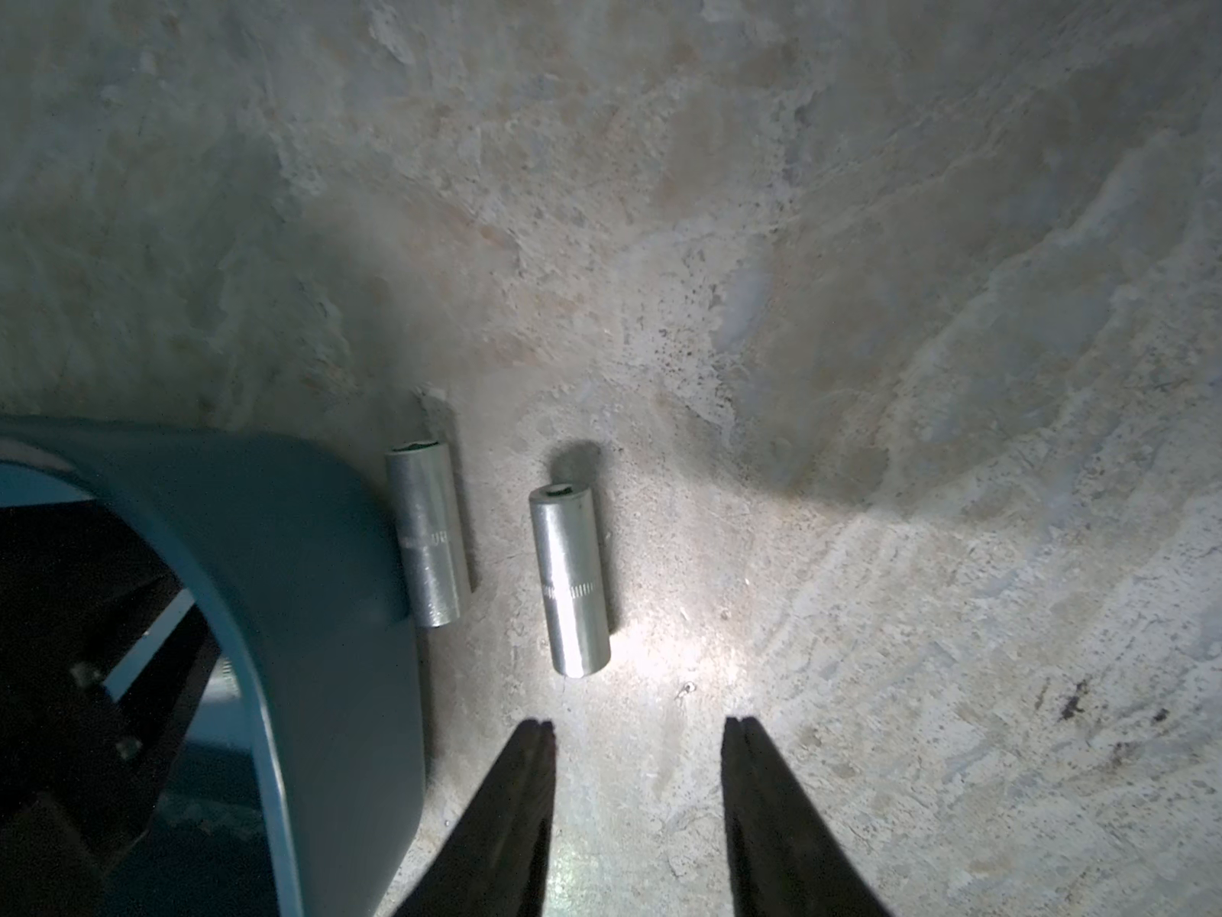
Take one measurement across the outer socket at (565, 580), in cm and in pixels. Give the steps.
Physical size ≈ 1.6 cm
Edges: (541, 584), (602, 575)
Size in pixels = √((602 − 541)² + (584 − 575)²) = 62 px
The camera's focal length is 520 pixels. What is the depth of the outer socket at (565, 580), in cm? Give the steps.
Depth = focal length × physical size / size in pixels = 520 × 1.6 / 62 = 13.4 cm
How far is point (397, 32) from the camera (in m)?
0.12
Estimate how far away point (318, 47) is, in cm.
12.9
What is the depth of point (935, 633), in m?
0.13
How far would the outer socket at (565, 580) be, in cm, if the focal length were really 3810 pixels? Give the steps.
Depth = focal length × physical size / size in pixels = 3810 × 1.6 / 62 = 98.3 cm
